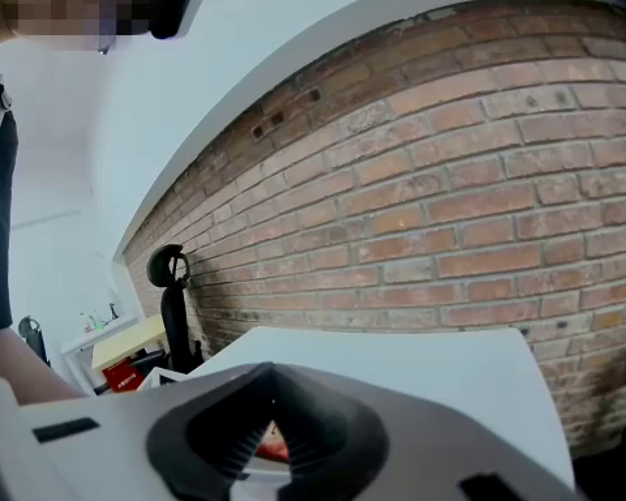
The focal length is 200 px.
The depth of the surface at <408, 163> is 0.375 metres.
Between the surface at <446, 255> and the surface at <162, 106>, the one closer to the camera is the surface at <446, 255>.
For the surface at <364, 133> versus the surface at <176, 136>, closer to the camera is the surface at <364, 133>.
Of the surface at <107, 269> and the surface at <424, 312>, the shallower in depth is the surface at <424, 312>.
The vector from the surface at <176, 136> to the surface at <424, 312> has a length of 0.826 metres.
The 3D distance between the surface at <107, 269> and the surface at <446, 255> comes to 2.616 metres.
